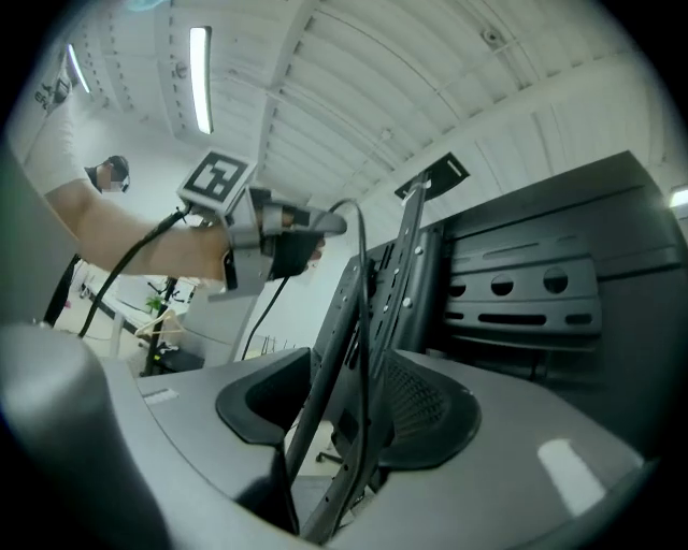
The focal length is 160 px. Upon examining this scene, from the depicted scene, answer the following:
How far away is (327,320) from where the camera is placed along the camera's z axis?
816 millimetres

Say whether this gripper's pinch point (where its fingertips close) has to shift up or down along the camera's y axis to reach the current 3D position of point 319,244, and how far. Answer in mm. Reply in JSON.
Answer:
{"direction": "up", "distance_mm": 90}

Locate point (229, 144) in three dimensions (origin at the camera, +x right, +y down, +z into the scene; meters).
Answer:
(-1.697, -1.855, 1.686)

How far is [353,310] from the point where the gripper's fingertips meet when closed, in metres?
0.294

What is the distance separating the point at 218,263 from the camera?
0.146 metres

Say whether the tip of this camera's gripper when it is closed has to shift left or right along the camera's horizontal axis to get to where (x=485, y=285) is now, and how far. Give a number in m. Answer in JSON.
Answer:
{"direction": "right", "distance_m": 0.193}

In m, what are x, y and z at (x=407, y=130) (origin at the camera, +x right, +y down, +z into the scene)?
(0.544, -1.244, 1.106)

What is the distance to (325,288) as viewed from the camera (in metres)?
2.233

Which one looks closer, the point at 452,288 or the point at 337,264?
the point at 452,288

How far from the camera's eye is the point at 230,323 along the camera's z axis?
1.313m

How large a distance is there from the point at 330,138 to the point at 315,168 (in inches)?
20.37

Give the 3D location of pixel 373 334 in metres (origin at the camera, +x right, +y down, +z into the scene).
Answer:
(0.058, 0.134, 0.329)

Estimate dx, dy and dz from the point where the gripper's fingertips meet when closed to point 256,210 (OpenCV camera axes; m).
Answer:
(-0.084, -0.115, 0.039)

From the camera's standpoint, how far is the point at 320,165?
5.982 feet

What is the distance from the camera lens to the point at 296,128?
4.553 feet

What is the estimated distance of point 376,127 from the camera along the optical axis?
1179 mm

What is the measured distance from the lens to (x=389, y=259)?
0.520 metres

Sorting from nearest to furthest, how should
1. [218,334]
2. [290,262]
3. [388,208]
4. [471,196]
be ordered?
1. [290,262]
2. [218,334]
3. [471,196]
4. [388,208]

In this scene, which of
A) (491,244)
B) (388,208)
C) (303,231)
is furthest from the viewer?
(388,208)

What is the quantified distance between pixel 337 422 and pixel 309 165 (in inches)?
94.39

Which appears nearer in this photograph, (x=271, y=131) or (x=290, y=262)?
(x=290, y=262)

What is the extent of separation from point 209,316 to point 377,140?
2292 mm

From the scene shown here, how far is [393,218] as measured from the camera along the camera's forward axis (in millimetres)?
2293

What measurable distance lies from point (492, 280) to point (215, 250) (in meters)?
0.331

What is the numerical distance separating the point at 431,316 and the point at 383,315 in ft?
0.430

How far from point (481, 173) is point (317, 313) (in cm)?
246.1

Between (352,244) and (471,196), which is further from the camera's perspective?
(352,244)
